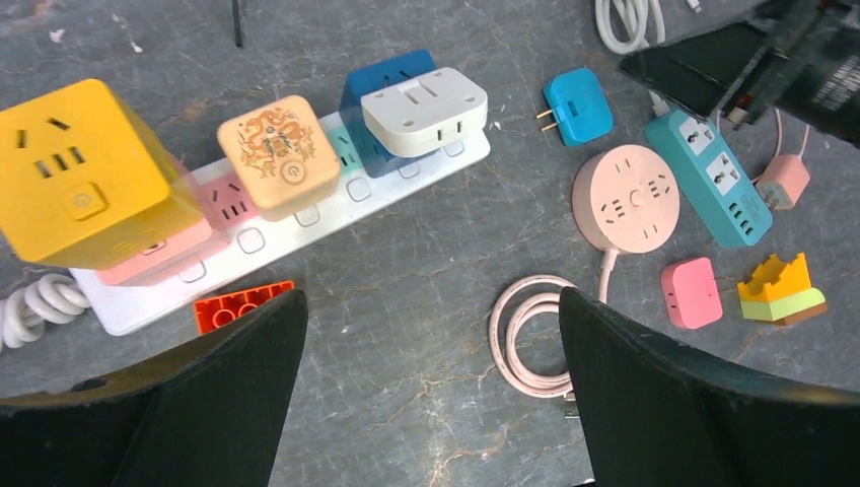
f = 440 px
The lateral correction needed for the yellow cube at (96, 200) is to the left.
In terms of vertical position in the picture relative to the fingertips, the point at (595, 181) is further up.
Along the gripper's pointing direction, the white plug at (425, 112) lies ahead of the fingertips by 12.9 cm.
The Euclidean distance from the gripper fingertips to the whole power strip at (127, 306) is 23.4 cm.
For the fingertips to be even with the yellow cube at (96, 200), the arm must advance 4.4 cm.
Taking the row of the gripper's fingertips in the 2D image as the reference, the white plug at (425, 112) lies above it.
